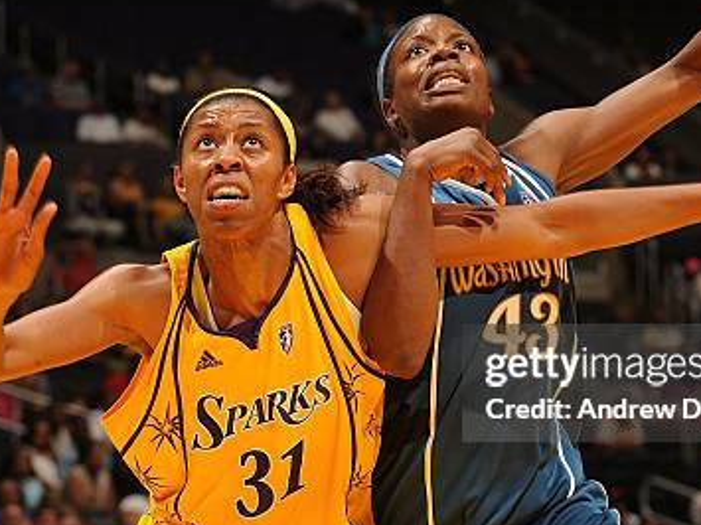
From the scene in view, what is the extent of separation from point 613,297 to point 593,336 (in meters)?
6.61

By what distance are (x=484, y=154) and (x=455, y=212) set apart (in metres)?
0.30

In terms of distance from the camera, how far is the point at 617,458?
14499 millimetres

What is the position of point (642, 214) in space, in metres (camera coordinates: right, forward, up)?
(0.68, 4.67, 0.11)

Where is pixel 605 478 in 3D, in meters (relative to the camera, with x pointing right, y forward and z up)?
(1.94, 15.21, -1.64)

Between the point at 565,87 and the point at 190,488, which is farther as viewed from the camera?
the point at 565,87

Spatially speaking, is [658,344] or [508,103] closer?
[658,344]

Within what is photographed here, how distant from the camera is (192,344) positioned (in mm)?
4592

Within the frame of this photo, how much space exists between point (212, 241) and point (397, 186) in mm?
452

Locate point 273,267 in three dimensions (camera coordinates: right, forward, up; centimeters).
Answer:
(-18, 467, -1)

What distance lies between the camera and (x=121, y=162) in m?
20.0

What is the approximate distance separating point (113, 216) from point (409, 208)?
14380 millimetres

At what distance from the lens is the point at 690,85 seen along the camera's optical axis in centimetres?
555

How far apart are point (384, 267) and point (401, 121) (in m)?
0.85

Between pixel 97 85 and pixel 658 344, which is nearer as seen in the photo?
pixel 658 344

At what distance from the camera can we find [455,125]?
5.21 meters

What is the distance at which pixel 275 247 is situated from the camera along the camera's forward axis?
468 cm

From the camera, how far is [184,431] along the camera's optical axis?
4542 mm

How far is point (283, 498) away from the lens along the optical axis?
14.7 feet

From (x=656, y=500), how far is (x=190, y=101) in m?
8.33

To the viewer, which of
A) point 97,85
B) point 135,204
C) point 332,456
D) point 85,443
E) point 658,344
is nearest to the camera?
point 332,456

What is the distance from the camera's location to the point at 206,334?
181 inches

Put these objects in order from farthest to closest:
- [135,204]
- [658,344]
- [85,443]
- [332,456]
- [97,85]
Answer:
[97,85] → [135,204] → [85,443] → [658,344] → [332,456]
